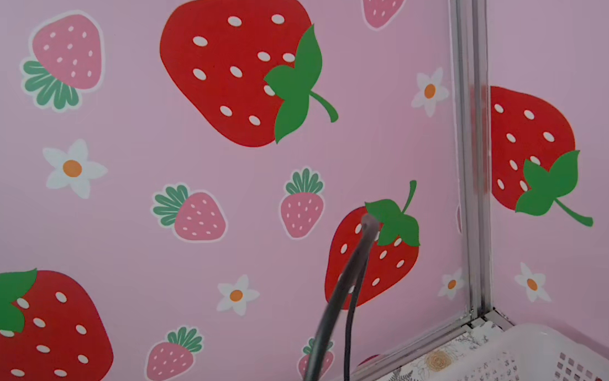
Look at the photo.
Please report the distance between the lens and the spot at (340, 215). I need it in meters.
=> 0.554 m
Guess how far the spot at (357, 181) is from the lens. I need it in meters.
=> 0.547 m
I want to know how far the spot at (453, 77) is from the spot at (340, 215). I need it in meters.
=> 0.245 m
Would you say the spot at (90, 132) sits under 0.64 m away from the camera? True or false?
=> true
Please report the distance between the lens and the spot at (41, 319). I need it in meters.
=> 0.454 m
